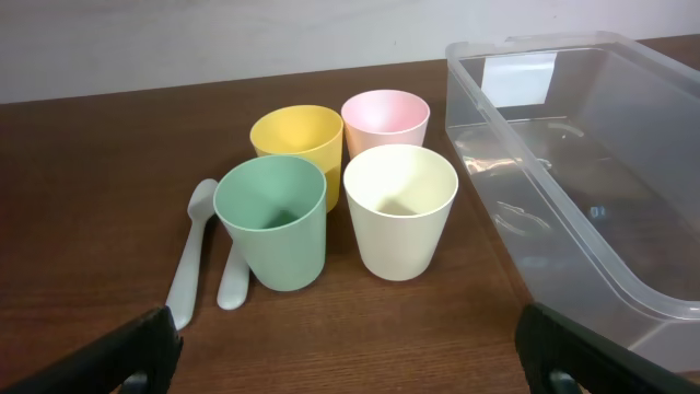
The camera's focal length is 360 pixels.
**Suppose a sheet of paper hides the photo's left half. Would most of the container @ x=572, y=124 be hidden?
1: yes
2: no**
2

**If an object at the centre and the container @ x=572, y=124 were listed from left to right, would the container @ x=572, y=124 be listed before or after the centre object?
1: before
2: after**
2

